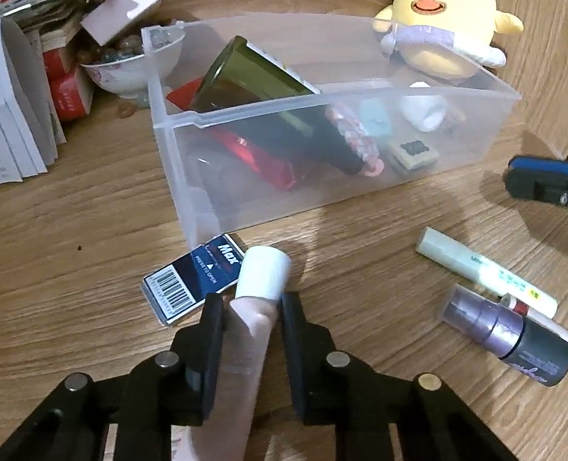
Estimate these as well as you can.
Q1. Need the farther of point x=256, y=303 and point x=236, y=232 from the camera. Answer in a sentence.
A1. Ranking point x=256, y=303 and point x=236, y=232 by depth, the farther comes out as point x=236, y=232.

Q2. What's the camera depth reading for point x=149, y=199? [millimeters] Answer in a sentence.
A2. The depth at point x=149, y=199 is 173 mm.

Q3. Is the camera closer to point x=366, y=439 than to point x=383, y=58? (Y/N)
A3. Y

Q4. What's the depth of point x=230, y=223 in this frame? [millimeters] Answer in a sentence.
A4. The camera is separated from point x=230, y=223 by 154 mm.

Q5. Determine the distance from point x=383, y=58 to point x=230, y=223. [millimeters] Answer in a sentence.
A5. The direct distance between point x=383, y=58 and point x=230, y=223 works out to 267 mm.

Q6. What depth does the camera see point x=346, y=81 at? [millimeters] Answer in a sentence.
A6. The distance between the camera and point x=346, y=81 comes out to 290 mm.

